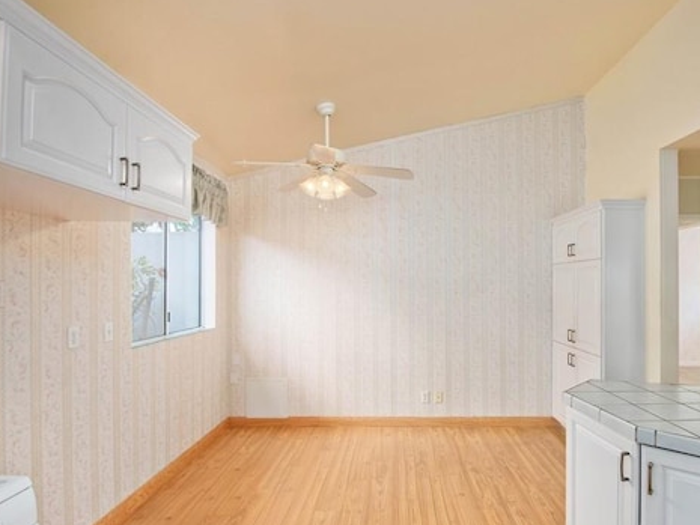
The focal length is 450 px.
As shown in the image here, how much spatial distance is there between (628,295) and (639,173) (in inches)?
33.7

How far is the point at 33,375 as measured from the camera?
2168mm

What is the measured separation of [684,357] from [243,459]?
6.86 m

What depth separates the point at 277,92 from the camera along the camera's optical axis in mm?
2916

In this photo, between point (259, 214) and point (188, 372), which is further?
point (259, 214)

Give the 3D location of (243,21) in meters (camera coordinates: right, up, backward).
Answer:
(-0.48, 1.11, -2.16)

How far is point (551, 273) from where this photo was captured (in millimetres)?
4039

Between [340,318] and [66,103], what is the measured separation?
3.12 metres

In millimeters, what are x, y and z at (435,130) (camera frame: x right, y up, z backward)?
(835, 1266, -4268)

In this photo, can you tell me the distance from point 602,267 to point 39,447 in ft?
10.9

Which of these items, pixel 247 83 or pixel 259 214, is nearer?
pixel 247 83

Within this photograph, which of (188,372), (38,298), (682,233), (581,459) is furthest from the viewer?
(682,233)

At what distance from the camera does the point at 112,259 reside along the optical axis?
9.09 feet

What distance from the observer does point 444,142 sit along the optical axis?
4.27 m

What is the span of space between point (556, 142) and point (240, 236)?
124 inches

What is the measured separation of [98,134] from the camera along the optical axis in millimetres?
1672

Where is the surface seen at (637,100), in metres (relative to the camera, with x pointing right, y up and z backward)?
(2.02, 1.14, -2.98)

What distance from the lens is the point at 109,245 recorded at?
2.75 m

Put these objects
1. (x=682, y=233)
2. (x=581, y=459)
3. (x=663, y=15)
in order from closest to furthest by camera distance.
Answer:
(x=581, y=459) → (x=663, y=15) → (x=682, y=233)

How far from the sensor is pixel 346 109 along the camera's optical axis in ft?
11.1

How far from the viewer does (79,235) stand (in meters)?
2.49

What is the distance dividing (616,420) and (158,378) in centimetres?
284

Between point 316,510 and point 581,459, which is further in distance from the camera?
point 316,510
